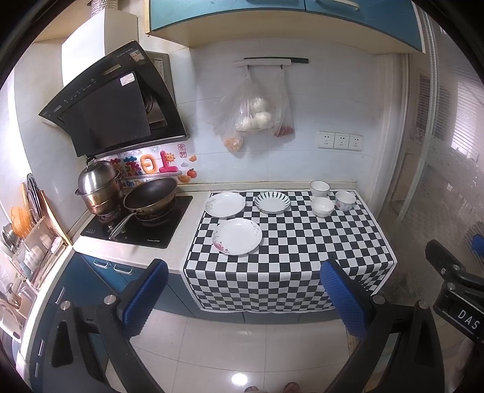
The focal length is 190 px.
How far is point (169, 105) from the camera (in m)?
0.737
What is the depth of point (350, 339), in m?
0.967
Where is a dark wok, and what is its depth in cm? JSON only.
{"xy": [150, 196], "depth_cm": 102.2}
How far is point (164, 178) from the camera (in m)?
1.047
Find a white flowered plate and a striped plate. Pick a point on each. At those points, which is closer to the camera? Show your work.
White flowered plate: pixel (237, 236), depth: about 83.6 cm
Striped plate: pixel (272, 202), depth: about 102.0 cm
Compare the depths: 83.6 < 102.0
Closer to the camera: white flowered plate
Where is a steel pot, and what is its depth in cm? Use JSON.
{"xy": [98, 186], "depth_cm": 84.4}
